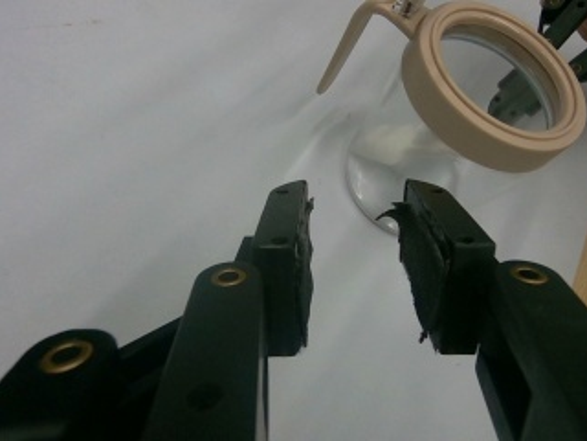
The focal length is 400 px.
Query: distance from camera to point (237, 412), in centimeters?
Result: 4.8 centimeters from the camera.
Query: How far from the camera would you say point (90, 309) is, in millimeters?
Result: Approximately 170 millimeters.
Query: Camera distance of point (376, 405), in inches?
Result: 7.0 inches from the camera.
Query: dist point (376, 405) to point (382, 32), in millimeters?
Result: That's roughly 257 millimeters.
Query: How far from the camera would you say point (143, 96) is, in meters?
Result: Looks like 0.221 meters.
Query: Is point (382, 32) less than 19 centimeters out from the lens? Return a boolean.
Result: False
